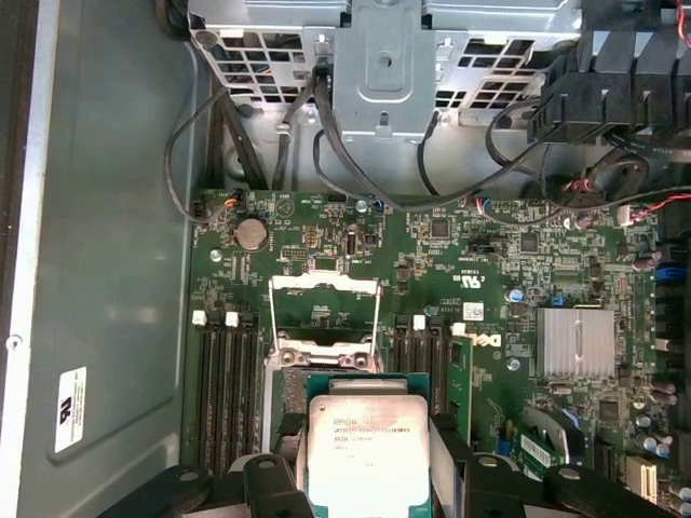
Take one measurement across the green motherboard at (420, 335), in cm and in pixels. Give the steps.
Actual size ≈ 30.0 cm
Edge pixels: (189, 331), (654, 340)
Size in the image = sqrt((654 - 189)^2 + (340 - 331)^2) = 465 px
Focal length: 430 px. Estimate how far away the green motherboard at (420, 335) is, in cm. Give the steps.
Depth = focal length * actual size / size in the image = 430 * 30.0 / 465 = 27.7 cm
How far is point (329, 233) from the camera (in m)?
0.28
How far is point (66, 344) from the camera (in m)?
0.16
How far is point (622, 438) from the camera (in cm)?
26.8
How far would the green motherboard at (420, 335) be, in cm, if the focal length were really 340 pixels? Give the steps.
Depth = focal length * actual size / size in the image = 340 * 30.0 / 465 = 21.9 cm
